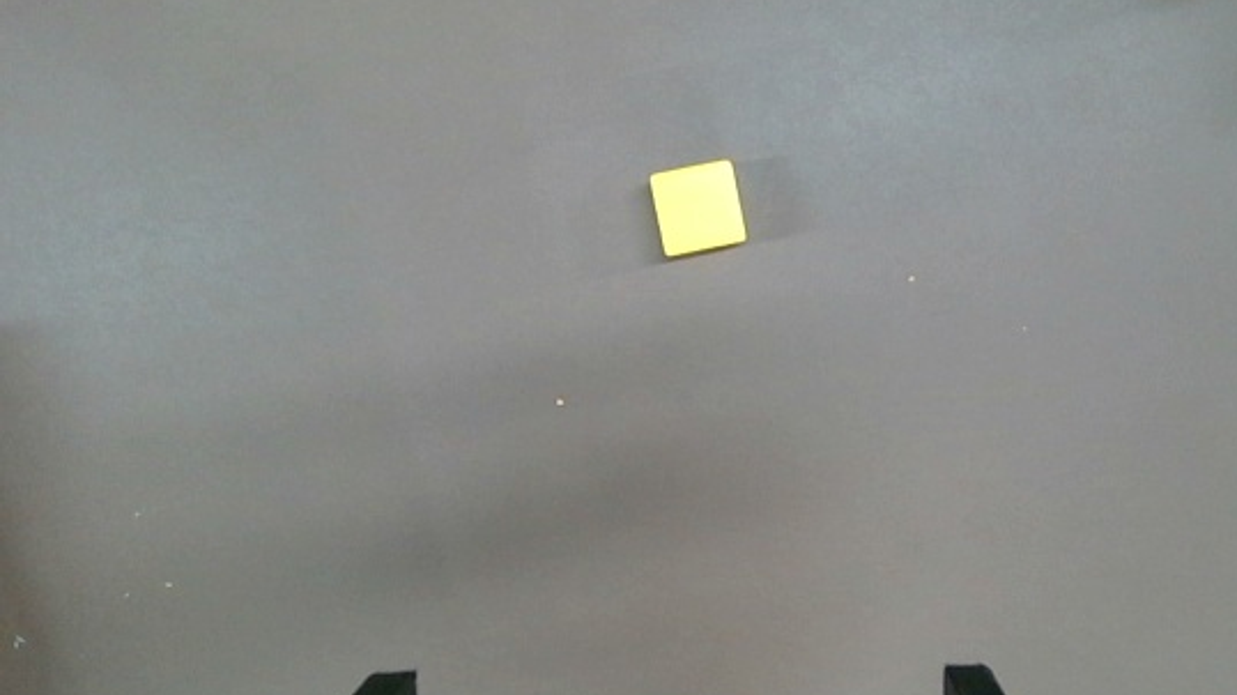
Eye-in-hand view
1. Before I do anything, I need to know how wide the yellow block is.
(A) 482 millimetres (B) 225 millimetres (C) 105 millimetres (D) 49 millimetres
(D) 49 millimetres
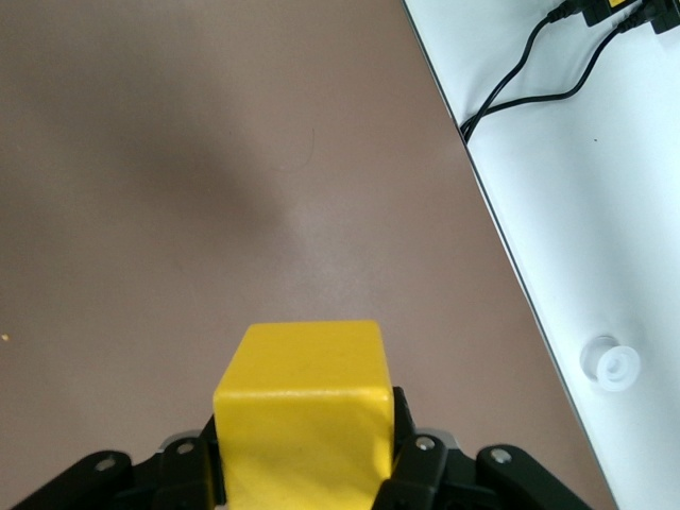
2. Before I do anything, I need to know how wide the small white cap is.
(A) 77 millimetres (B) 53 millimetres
(B) 53 millimetres
